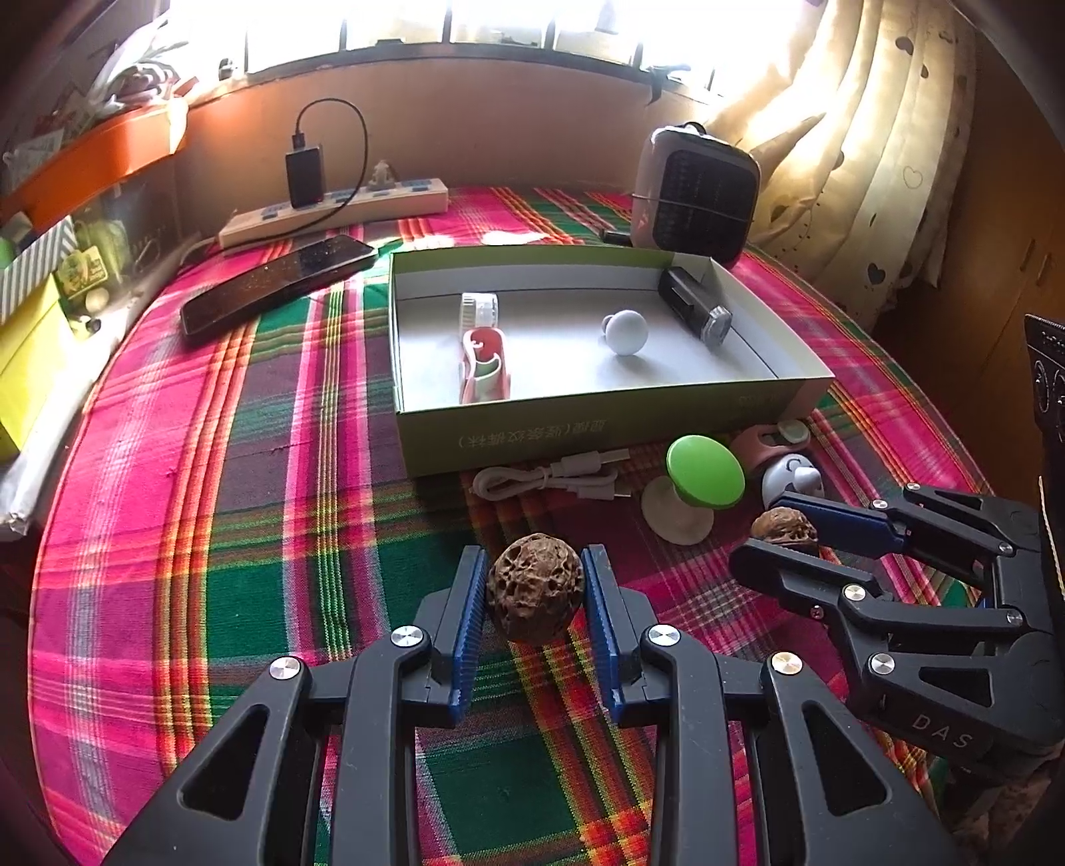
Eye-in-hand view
Q: In 'from the camera, the power strip is on the ___ of the pink tape dispenser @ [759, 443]', which option is incorrect, left or right?
A: Right
Q: To centre the pink tape dispenser in the shot, which way should the camera pan, left or right?
A: Right
Q: A horizontal scan of the image sees the phone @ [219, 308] before the round pitted walnut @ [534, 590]. At which edge, right or left, does the scan finish?
A: Right
Q: From the camera's viewpoint, should the phone be moved left or right to close the sideways gap to the round pitted walnut?
A: Right
Q: If both were identical tools, which would look larger to this wrist camera, the round pitted walnut or the pink tape dispenser?
A: The round pitted walnut
Q: If y increases upward from the bottom of the image, is the y of the pink tape dispenser minus the y of the power strip positive or negative?
A: Negative
